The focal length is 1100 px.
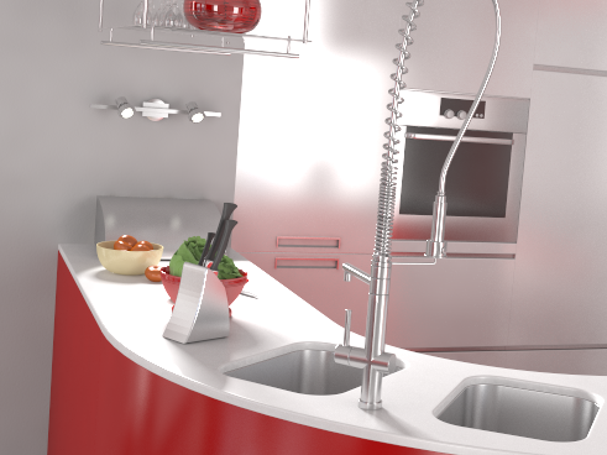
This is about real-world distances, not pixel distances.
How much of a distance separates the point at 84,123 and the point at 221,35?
104 centimetres

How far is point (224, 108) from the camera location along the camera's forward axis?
4033 millimetres

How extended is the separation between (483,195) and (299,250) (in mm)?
798

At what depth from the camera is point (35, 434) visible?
4019 mm

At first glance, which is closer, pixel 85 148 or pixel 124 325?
pixel 124 325

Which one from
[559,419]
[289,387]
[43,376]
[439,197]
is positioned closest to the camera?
[439,197]

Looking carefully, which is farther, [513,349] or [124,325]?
[513,349]

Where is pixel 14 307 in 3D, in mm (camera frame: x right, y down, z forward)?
(-992, 273, 3930)

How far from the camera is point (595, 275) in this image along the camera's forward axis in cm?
461

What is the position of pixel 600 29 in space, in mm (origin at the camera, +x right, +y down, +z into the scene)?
(1231, -825, 4439)

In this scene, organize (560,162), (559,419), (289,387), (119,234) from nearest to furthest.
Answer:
(559,419), (289,387), (119,234), (560,162)

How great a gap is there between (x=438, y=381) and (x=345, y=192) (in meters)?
1.84

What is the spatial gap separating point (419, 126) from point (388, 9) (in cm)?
47

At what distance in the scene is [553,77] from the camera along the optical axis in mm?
4407

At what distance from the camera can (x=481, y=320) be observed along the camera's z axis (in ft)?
14.7

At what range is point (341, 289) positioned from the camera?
14.0ft

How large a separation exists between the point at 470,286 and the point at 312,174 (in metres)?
0.83

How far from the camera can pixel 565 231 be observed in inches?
179

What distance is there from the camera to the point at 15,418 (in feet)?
13.1

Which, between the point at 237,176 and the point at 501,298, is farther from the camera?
the point at 501,298

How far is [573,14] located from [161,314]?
234 centimetres

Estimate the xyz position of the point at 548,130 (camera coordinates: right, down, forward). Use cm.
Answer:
(101, -40, 444)

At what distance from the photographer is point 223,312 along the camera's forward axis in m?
2.71
